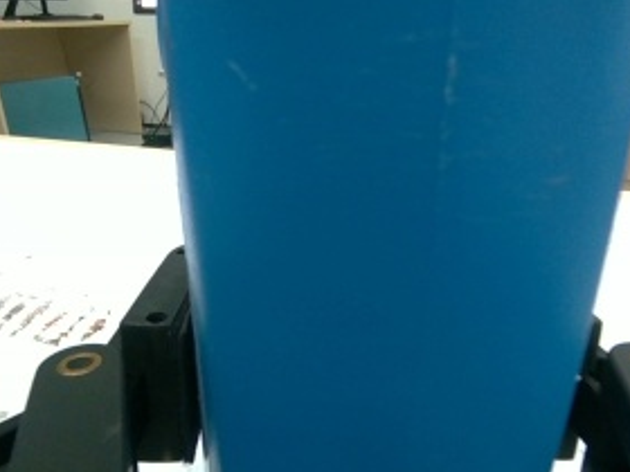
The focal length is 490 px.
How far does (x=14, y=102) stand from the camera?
7.726ft

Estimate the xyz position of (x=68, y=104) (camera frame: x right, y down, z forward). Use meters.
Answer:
(-1.387, -0.741, 2.699)

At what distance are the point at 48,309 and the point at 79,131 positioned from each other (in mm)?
2946

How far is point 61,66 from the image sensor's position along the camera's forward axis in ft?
9.380

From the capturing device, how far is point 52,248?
28.4cm

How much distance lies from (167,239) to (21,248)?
85mm

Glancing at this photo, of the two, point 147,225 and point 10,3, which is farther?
point 10,3

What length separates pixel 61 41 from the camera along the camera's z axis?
2852 millimetres

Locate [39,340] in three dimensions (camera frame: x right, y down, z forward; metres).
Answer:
(-0.119, 0.045, 0.204)

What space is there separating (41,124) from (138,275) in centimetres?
271.8

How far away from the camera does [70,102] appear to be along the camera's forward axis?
2.722 metres

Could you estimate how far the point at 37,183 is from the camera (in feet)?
1.302

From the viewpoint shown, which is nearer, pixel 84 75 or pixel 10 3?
pixel 10 3

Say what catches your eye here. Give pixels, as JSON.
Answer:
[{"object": "blue bottle", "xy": [403, 237]}]

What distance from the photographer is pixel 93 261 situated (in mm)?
272

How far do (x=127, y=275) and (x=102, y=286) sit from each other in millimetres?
15

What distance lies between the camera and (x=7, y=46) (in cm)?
242.2

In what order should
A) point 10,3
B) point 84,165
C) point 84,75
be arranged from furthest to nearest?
point 84,75, point 10,3, point 84,165
